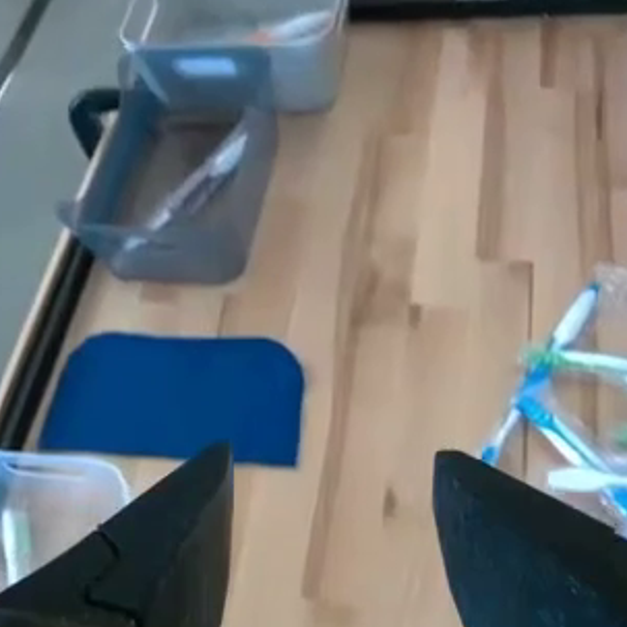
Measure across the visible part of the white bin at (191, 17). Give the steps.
Actual span ≈ 18.8 cm
Edges: (125, 45), (342, 45)
Apparent span = 342 - 125 = 217 px
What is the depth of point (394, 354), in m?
0.49
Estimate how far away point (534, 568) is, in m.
0.07
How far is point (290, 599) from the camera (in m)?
0.42
